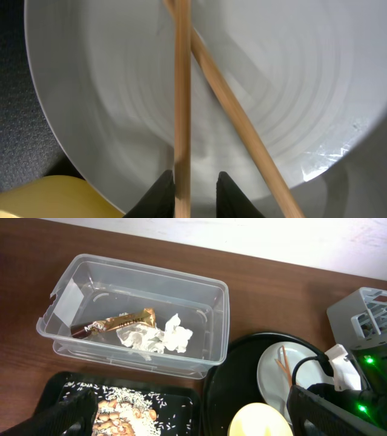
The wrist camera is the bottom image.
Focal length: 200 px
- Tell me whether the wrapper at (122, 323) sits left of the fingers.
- Yes.
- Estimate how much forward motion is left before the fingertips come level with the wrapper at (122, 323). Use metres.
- 0.298 metres.
